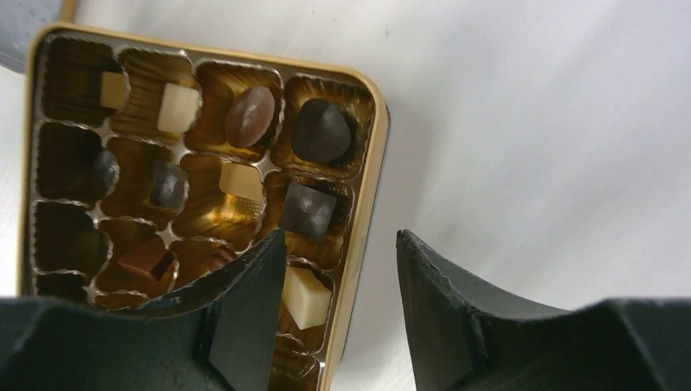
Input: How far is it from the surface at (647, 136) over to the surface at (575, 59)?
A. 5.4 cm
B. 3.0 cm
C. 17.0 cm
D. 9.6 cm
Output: A
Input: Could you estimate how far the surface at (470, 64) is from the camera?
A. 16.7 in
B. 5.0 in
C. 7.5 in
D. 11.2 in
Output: C
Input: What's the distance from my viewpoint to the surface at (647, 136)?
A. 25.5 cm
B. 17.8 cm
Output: B
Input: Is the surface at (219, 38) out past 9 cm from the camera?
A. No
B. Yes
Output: B
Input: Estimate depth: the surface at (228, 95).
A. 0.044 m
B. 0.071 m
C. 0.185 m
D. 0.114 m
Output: C
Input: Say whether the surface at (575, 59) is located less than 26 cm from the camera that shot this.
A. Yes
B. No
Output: A
